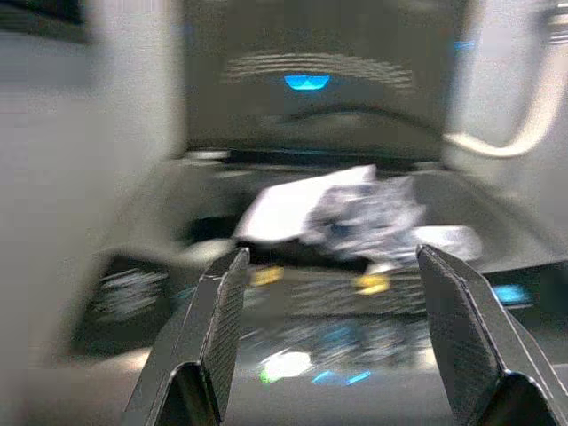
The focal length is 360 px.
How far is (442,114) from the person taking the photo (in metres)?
0.60

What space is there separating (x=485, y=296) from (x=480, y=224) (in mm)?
461

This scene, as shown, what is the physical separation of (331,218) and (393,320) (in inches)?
8.29

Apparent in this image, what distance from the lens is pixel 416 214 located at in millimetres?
513

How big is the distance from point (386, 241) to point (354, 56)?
1.003 ft

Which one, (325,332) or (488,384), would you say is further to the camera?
(325,332)

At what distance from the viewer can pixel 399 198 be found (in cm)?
58.2

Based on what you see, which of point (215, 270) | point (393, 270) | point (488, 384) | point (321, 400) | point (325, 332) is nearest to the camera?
point (488, 384)

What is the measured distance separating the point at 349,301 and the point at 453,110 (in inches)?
19.20

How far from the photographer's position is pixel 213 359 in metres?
0.07

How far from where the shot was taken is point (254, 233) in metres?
0.49

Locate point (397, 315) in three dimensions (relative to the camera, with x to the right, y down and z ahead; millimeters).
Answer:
(86, 78, 279)

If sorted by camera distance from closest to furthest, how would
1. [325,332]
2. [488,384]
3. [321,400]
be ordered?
[488,384]
[321,400]
[325,332]

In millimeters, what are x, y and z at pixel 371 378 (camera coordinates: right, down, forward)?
(55, 106, 233)

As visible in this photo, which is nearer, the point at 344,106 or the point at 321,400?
the point at 321,400

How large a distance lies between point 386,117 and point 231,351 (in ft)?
1.89

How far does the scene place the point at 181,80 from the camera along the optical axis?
0.54 m

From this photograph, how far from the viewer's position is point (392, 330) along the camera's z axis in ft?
0.87

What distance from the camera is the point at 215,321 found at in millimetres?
76

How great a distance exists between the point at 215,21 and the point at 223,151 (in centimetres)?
19.2

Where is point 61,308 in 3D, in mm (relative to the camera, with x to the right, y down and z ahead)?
(-163, 67, 259)

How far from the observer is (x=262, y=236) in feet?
1.57

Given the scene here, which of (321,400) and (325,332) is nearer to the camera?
(321,400)
